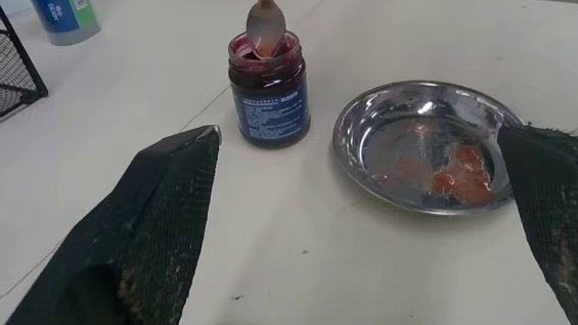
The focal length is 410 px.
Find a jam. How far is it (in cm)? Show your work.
Pixel: (270, 96)
Edges: (233, 93), (305, 87)
Apparent span = sqrt((305 - 233)**2 + (93 - 87)**2) = 72 px
Real span ~ 5.1 cm
Distance = focal length * real span / apparent span = 410 * 5.1 / 72 = 29.0 cm
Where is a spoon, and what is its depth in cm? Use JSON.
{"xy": [266, 19], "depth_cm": 27.0}
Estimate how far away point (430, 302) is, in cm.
21.1
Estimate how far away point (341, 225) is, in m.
0.253
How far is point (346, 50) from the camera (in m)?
0.431
